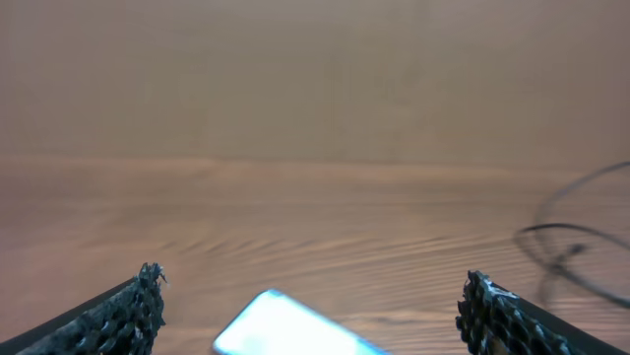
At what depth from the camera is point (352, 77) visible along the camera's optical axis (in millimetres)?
591

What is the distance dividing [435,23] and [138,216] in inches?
22.84

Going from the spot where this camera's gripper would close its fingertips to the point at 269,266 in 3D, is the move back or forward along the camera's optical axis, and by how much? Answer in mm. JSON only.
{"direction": "forward", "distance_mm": 269}

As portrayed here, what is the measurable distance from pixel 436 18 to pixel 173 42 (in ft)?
1.497

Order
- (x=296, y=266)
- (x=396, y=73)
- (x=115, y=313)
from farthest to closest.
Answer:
(x=396, y=73) > (x=296, y=266) > (x=115, y=313)

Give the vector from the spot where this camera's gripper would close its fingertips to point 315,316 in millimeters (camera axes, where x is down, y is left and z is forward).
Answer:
(100, -1, 213)

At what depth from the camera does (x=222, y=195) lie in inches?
19.32

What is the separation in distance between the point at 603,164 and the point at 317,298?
86.1 centimetres

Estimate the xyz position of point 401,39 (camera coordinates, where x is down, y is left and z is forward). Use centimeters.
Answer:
(-24.9, -15.4, 57.6)

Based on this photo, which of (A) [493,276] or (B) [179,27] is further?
(B) [179,27]

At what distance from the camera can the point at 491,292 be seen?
0.081m

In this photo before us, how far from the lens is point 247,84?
56.3cm

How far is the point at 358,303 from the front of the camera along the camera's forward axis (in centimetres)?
33.0

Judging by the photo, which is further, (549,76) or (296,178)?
(549,76)

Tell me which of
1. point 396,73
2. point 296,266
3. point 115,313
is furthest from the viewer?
point 396,73

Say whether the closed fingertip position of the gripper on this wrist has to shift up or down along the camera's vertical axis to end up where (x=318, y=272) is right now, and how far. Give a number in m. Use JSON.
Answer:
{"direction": "down", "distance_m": 0.074}

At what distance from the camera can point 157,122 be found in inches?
22.20

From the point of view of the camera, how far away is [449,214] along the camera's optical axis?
50.8 centimetres

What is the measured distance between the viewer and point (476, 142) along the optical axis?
2.282 feet

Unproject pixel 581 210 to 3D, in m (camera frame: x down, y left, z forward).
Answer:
(0.058, -0.476, 0.568)

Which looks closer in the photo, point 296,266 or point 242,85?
point 296,266

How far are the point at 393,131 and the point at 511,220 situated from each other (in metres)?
0.266

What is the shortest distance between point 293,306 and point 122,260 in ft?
0.647

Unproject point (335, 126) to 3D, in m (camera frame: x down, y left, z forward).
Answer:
(-0.100, -0.037, 0.626)

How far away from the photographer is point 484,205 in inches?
21.52

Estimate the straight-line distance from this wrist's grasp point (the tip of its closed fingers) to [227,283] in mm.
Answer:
269

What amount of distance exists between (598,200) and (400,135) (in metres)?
0.397
